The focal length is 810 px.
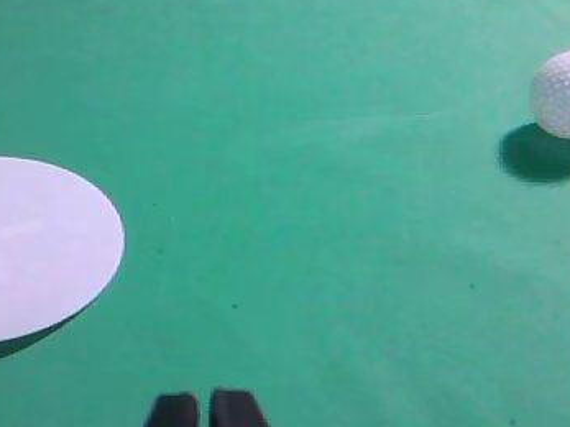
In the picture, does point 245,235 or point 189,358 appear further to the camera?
point 245,235

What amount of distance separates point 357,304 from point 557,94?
14.2 cm

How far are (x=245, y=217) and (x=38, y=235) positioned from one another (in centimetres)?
9.1

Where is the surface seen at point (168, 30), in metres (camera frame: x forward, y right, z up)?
(0.503, -0.073, 0.114)

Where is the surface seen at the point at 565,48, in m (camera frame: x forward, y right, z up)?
(0.471, 0.152, 0.090)

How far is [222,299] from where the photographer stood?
31.7 cm

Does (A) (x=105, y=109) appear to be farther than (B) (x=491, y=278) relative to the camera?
Yes

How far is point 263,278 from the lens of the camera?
32.7cm

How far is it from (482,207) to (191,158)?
136 mm

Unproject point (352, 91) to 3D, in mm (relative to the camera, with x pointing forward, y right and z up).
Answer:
(441, 35, 65)

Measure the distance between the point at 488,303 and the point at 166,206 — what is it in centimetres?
14.3

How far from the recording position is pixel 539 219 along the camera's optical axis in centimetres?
35.6

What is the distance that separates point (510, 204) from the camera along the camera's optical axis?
363 millimetres

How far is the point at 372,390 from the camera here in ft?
0.928

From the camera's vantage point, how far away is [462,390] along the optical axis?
0.284 metres

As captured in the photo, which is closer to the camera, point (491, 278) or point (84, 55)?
point (491, 278)

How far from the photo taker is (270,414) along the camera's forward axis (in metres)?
0.274

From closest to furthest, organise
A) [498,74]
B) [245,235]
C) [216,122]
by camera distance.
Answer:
[245,235], [216,122], [498,74]

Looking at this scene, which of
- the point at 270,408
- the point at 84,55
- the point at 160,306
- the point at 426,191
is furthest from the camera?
the point at 84,55

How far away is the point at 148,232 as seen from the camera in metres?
0.349

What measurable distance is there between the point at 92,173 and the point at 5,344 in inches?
4.43

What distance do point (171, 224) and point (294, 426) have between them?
12.0 cm

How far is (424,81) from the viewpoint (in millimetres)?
447
